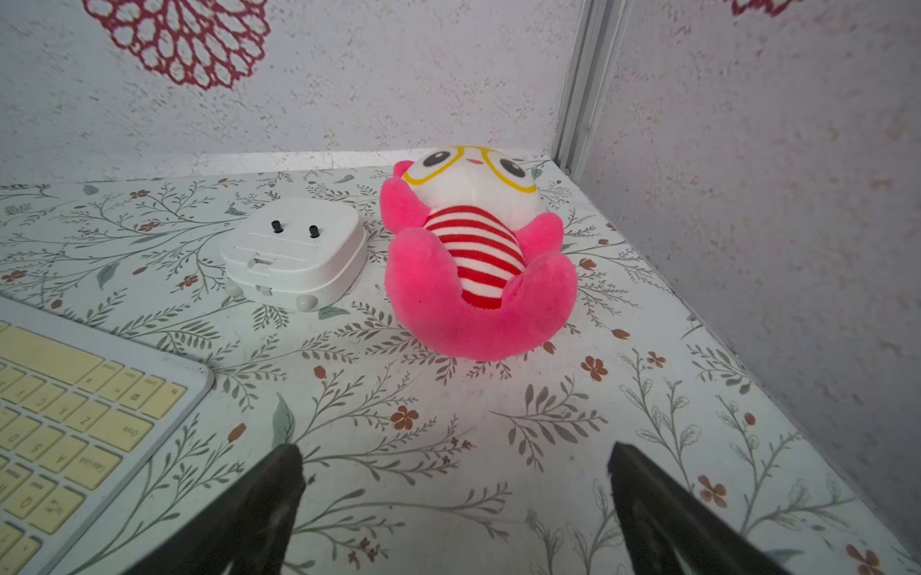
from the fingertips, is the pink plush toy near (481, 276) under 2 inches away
No.
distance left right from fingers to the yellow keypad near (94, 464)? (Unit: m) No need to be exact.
Left: 0.19 metres.
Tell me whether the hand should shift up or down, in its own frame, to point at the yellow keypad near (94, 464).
Down.
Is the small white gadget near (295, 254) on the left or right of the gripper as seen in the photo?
Left.
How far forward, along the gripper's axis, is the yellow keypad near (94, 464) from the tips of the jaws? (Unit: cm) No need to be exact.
5 centimetres.
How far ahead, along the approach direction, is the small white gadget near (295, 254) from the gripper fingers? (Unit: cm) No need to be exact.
15 centimetres.
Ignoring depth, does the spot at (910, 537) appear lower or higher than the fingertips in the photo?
Lower.
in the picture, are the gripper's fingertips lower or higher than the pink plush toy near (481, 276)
Lower.
